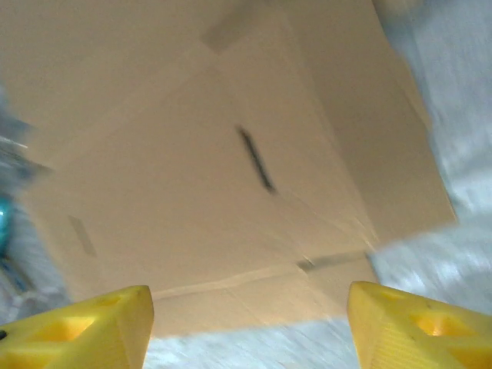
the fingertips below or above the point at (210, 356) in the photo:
Above.
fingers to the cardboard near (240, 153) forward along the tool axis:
0.113 m.
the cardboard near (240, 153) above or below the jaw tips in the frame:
Above.
